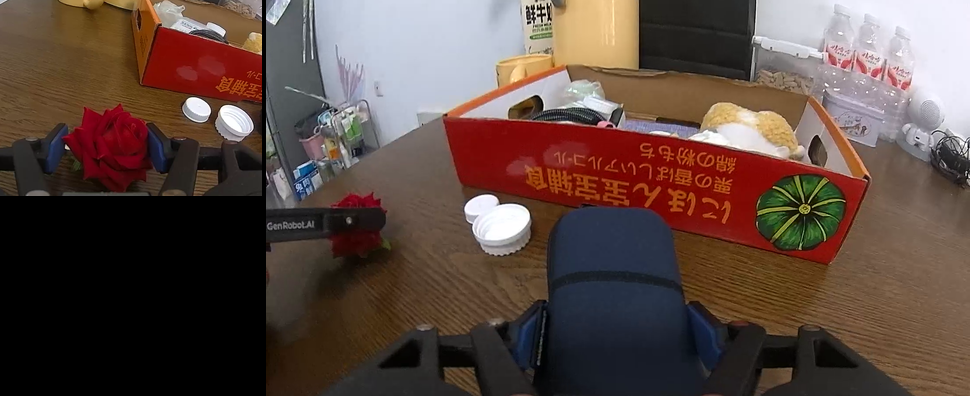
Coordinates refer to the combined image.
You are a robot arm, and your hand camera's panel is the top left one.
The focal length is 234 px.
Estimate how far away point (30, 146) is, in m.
0.10
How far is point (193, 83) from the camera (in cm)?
24.2
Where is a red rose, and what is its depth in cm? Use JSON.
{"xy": [108, 146], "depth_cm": 12.5}
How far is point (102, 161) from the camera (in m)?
0.12
